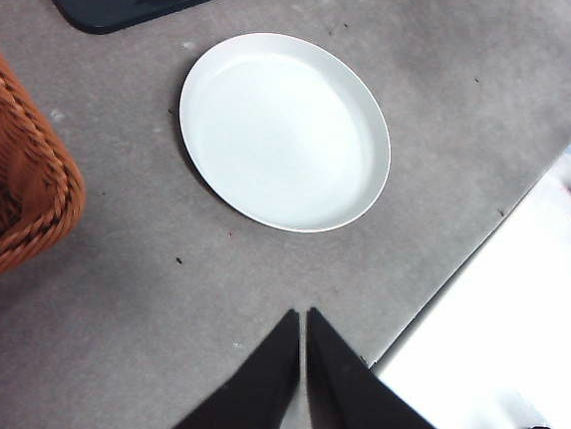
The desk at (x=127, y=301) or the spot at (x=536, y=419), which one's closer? the desk at (x=127, y=301)
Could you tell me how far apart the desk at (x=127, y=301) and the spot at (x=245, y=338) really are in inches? about 3.4 in
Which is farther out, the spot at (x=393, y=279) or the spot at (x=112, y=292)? the spot at (x=393, y=279)
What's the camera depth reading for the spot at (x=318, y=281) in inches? about 14.2 in
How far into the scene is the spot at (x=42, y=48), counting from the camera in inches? about 13.8 in
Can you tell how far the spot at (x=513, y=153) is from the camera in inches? about 19.4 in
